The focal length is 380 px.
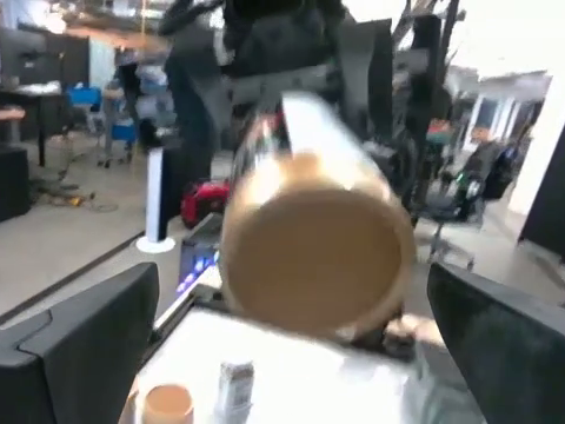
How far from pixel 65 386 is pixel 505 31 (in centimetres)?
533.1

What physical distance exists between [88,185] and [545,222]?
4.950m

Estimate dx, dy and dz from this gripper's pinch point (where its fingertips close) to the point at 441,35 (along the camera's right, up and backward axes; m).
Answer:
(0.092, 0.127, -0.127)

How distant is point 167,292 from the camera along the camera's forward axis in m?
2.511

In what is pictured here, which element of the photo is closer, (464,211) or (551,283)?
(464,211)

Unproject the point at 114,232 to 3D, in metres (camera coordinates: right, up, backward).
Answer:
(-1.493, -0.183, -3.305)

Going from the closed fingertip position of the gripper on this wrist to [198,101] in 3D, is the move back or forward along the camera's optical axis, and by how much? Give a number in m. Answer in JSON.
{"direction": "forward", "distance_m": 0.102}

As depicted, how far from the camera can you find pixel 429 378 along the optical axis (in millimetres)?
563

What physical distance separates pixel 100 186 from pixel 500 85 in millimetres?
4795

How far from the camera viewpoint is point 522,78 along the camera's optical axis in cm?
435.7

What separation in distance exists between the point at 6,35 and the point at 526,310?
15.620 ft

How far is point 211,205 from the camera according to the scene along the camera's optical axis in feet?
11.800

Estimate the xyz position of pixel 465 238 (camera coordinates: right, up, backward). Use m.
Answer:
(2.056, -0.300, -4.394)

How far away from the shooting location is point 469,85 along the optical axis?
179.87 inches

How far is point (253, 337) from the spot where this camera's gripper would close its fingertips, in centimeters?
66.6

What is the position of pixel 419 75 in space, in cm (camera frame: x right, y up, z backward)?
(8.5, 8.4, -24.2)

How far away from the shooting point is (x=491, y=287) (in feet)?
0.289

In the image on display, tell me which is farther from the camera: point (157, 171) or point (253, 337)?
point (157, 171)

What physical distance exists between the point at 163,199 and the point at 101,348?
326.4cm

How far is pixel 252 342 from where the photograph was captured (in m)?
0.722

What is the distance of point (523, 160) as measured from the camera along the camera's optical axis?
460.8cm

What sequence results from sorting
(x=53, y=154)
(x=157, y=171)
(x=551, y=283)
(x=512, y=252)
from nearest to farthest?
(x=157, y=171)
(x=551, y=283)
(x=512, y=252)
(x=53, y=154)

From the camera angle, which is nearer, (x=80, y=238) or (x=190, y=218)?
(x=80, y=238)

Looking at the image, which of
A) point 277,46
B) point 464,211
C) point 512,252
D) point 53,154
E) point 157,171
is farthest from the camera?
point 53,154

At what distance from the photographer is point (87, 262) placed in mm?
2739

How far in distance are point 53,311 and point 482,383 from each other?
3.58 inches

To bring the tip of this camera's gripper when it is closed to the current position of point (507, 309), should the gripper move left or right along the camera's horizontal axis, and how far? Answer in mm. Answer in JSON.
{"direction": "right", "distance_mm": 41}
